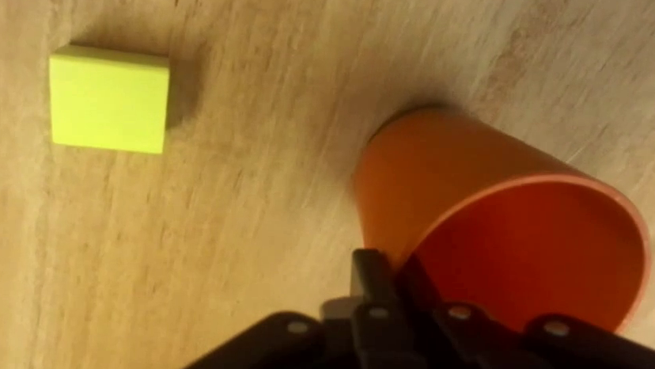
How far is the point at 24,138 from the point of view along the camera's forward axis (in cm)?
20.0

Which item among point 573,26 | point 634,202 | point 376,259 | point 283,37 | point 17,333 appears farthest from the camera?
point 634,202

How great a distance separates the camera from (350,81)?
8.46 inches

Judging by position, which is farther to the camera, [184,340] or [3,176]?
[184,340]

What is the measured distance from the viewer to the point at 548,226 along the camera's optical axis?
20.7 cm

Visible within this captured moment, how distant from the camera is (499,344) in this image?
118 mm

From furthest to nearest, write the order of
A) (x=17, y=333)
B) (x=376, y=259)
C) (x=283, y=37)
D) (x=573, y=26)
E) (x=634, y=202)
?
(x=634, y=202) → (x=17, y=333) → (x=573, y=26) → (x=283, y=37) → (x=376, y=259)

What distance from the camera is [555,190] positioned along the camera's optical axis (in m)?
0.202

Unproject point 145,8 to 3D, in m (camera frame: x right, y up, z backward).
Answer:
(-0.059, 0.057, -0.187)

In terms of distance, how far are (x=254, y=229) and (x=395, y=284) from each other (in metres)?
0.097

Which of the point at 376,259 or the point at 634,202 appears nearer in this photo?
the point at 376,259

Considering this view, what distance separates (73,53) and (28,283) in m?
0.113

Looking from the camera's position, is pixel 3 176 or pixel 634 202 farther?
pixel 634 202

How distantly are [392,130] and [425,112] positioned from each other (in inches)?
0.58

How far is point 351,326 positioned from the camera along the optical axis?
0.126 meters

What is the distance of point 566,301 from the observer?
194 mm

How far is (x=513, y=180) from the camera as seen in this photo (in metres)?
0.152

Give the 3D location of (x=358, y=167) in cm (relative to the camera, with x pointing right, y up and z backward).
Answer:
(1.2, 0.6, -22.9)

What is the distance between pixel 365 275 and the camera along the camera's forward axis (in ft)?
0.493

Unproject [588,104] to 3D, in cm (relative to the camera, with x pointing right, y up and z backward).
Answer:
(10.2, 3.1, -24.1)

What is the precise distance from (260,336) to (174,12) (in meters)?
0.120

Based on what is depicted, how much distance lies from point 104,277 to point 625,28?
224 millimetres

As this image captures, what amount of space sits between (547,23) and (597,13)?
18 millimetres
